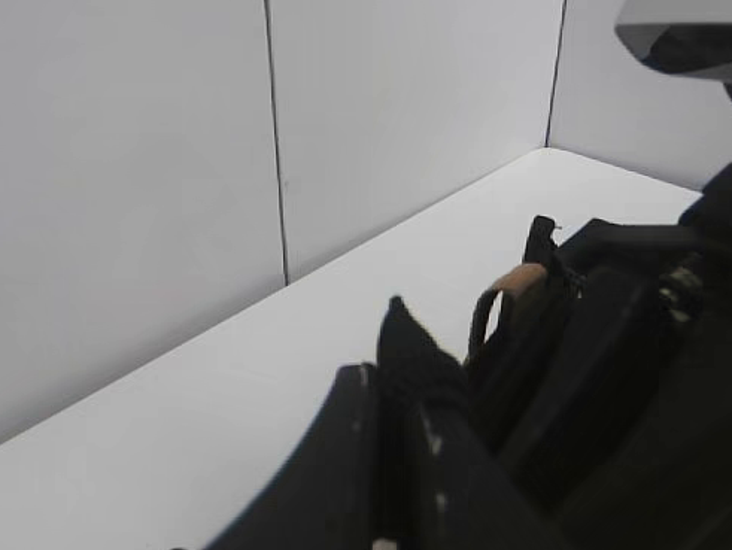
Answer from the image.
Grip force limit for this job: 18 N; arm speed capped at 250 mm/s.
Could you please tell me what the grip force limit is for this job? 18 N
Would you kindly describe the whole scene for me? A dark, cluttered mass of black items fills the lower right of the view, with a loop that has a tan section standing out among them. Behind it are a plain white surface and pale panels separated by thin dark seams. Part of a light grey object also shows at the upper right.
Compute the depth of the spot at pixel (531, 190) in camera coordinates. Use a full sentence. In camera coordinates, the spot at pixel (531, 190) has a depth of 763 mm.
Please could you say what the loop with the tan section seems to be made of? It seems to be made of fabric or a similar flexible material.
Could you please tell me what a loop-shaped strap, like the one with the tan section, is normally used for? Holding, hanging or carrying something
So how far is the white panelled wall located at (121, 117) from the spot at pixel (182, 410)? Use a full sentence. The segment joining the white panelled wall located at (121, 117) and the spot at pixel (182, 410) has a length of 197 mm.
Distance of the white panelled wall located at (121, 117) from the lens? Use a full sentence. From the viewpoint of this photo, the white panelled wall located at (121, 117) is 455 mm away.
